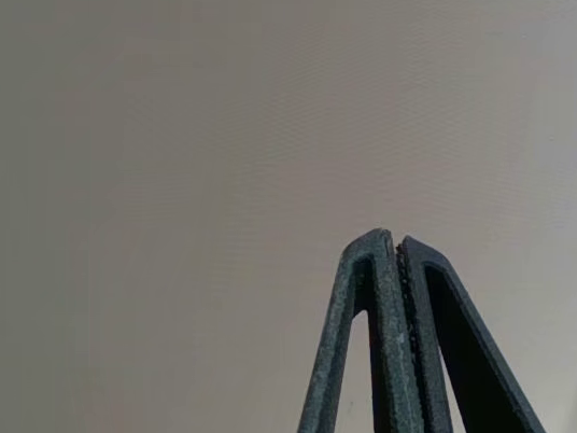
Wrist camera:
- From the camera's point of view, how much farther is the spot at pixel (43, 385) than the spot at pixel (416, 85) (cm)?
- The spot at pixel (43, 385) sits 22.7 centimetres further back.
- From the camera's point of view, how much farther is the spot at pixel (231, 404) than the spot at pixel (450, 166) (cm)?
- The spot at pixel (231, 404) sits 18.3 centimetres further back.
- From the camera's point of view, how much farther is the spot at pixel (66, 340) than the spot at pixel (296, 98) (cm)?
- The spot at pixel (66, 340) sits 16.9 centimetres further back.
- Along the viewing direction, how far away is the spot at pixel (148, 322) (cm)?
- Depth: 66.1 centimetres.
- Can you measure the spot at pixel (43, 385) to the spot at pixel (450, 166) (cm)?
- About 47.1 centimetres apart.
